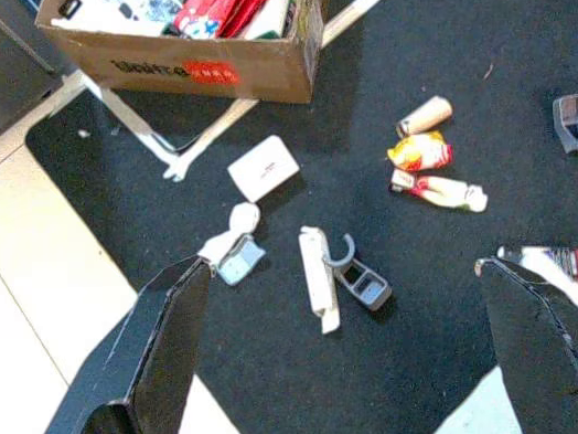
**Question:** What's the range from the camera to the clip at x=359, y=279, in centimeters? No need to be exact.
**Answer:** 71 centimeters

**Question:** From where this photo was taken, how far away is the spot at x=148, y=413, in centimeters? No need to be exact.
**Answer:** 7 centimeters

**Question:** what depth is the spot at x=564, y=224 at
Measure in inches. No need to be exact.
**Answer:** 27 inches

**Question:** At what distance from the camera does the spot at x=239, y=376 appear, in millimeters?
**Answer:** 723 millimeters

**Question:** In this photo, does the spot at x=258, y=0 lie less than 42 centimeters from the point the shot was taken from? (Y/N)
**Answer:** N

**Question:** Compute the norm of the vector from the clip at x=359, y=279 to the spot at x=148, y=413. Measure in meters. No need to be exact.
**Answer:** 0.65 meters

